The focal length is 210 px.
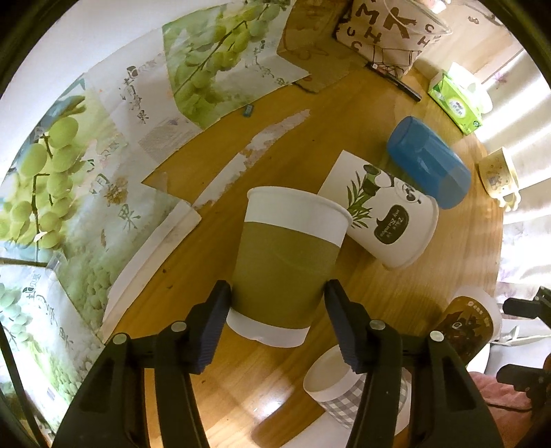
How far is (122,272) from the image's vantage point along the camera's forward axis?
136 millimetres

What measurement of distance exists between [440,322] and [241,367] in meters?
0.20

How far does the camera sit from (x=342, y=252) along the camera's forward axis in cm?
17.6

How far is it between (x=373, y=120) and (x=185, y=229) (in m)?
0.24

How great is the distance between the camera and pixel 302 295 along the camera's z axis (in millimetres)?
104

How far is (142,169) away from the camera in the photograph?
15.6 centimetres

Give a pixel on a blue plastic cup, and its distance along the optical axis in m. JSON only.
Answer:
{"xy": [427, 165], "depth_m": 0.169}

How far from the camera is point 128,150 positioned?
14.8cm

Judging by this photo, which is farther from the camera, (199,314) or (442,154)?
(442,154)

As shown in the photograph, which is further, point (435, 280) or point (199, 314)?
point (435, 280)

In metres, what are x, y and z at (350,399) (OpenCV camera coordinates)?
(0.049, 0.112, 0.100)

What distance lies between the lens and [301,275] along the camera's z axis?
10.2cm

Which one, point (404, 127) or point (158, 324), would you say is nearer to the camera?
point (158, 324)

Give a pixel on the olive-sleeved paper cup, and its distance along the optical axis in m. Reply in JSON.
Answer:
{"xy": [288, 262], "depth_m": 0.101}

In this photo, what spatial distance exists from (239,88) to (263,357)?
258 mm

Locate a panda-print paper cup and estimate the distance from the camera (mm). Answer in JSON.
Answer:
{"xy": [386, 214], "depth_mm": 126}

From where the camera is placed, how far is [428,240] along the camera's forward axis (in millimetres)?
119

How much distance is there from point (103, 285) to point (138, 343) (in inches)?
4.35

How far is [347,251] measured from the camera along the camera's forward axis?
17.7 centimetres

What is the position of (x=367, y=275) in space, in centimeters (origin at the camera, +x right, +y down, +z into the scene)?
(8.2, 4.1, 17.6)
